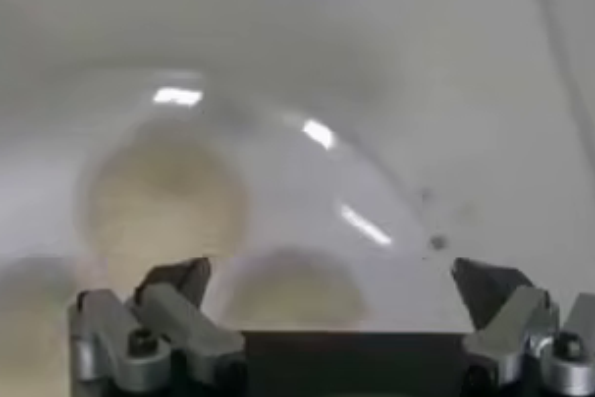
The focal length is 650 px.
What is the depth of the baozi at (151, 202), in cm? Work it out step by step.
Actual span: about 8.3 cm
Opposite edges: (80, 225), (236, 175)
Span in pixels = sqrt((236 - 80)^2 + (225 - 175)^2) = 164 px
Distance = focal length * actual span / span in pixels = 650 * 8.3 / 164 = 32.9 cm
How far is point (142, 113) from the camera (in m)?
0.343
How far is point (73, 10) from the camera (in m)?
0.354
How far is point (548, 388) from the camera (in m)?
0.146
